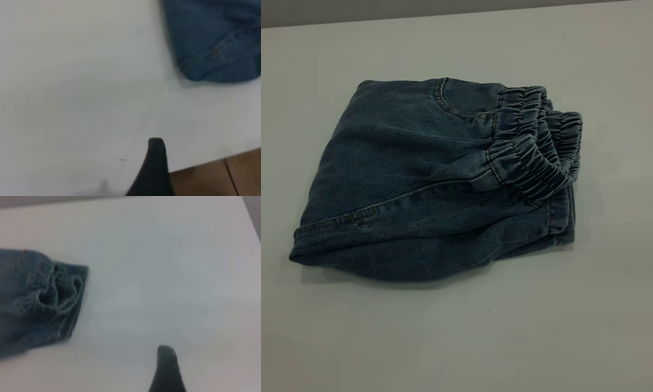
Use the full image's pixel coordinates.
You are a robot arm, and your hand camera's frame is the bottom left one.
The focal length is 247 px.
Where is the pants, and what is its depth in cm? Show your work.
Position in the image: (24, 326)
Edge pixels: (44, 254), (44, 345)
Span in the image = 345 - 254 = 91 px
True span: about 18.2 cm
Distance from the camera = focal length * true span / span in the image = 247 * 18.2 / 91 = 49.4 cm
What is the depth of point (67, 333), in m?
0.47
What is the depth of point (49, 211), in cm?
71.3
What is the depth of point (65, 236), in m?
0.65
